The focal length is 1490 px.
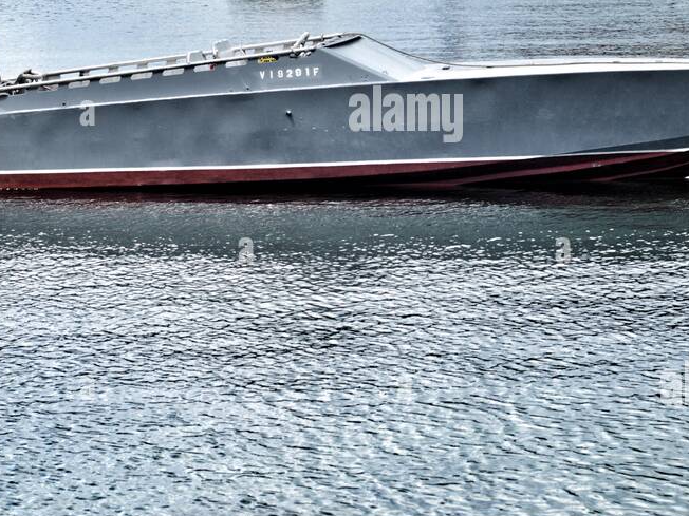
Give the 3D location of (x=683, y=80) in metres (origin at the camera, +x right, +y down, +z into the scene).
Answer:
(3.57, -1.86, 15.45)

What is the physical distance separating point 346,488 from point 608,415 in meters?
1.88

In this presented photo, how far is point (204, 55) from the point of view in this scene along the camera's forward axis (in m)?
16.4

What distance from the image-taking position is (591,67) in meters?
15.6

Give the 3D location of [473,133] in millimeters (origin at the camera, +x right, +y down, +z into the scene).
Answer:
(1386, -1334, 15841)

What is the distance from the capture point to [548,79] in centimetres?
1545

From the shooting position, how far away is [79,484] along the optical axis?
8.41 meters

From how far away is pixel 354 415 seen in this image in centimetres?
935

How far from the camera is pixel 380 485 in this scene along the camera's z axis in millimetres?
8243

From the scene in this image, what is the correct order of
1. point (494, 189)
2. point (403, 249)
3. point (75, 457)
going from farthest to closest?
point (494, 189)
point (403, 249)
point (75, 457)

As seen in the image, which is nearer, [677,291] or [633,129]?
[677,291]

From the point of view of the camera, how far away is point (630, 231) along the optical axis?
556 inches

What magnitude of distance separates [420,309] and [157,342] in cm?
205

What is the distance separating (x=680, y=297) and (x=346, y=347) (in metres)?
2.88

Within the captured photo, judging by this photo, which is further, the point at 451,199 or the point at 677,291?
the point at 451,199

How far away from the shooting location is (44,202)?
54.4 ft

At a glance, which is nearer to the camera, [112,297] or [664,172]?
[112,297]

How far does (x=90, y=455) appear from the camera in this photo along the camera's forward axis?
8.83 metres

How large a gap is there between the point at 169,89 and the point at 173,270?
350cm

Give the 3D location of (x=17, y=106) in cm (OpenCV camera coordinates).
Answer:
(-367, -171, 1678)

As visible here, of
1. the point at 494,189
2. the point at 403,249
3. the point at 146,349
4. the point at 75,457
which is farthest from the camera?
the point at 494,189

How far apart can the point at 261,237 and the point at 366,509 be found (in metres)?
6.75

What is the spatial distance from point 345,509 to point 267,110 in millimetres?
8606
